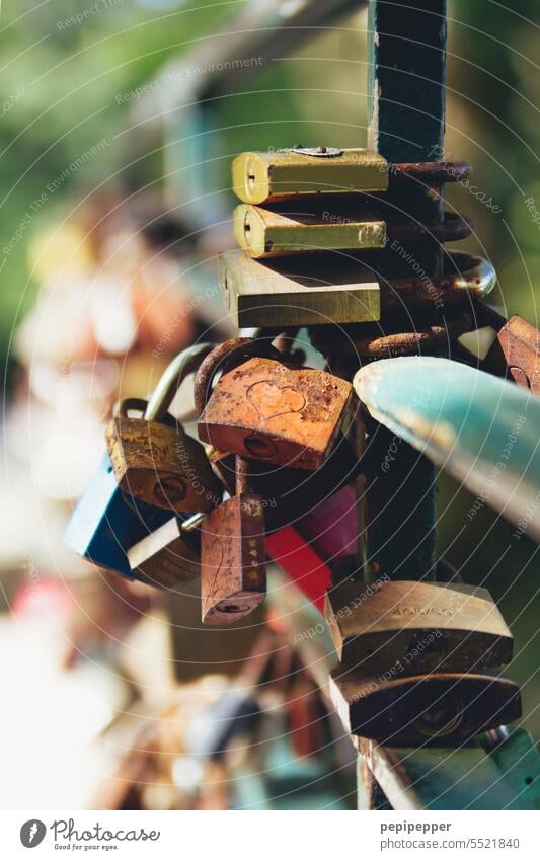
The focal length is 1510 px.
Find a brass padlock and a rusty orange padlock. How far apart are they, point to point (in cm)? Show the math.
Brass padlock: pixel (333, 229), depth ~ 35.0 cm
Rusty orange padlock: pixel (270, 405), depth ~ 34.3 cm
Gap across the image ~ 4.4 cm
Depth gap = 35.0 - 34.3 = 0.7 cm
Distance = sqrt(gap across the image**2 + depth gap**2) = sqrt(4.4**2 + 0.7**2) = 4.5 cm
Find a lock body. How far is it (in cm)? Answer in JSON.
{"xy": [415, 627], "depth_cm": 34.6}
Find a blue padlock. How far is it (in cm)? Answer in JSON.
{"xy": [117, 507], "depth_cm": 41.5}
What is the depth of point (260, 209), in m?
0.355
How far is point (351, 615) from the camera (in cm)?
34.8
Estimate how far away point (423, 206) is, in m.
0.366
